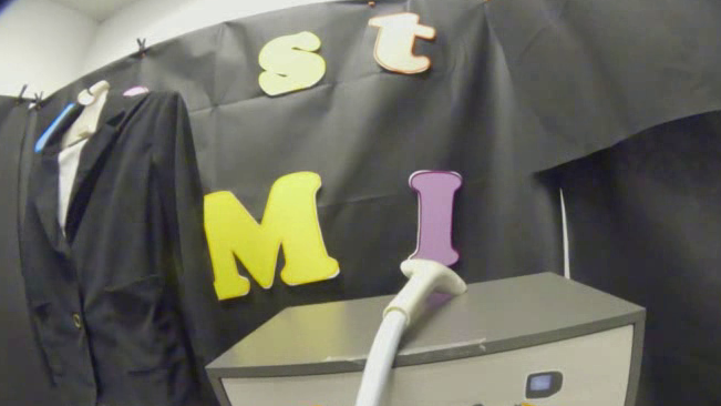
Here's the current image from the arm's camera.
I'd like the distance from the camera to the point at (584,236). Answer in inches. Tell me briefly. Roughly 28.9 inches from the viewpoint.
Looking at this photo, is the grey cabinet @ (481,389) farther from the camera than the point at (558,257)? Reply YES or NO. NO
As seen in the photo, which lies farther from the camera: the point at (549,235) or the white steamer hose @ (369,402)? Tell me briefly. The point at (549,235) lies farther out.
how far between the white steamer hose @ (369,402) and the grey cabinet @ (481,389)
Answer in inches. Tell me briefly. Straight line: 5.1 inches.
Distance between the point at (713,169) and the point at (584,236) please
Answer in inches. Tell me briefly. The distance is about 16.9 inches.
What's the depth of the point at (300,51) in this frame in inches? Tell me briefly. About 38.4 inches from the camera.
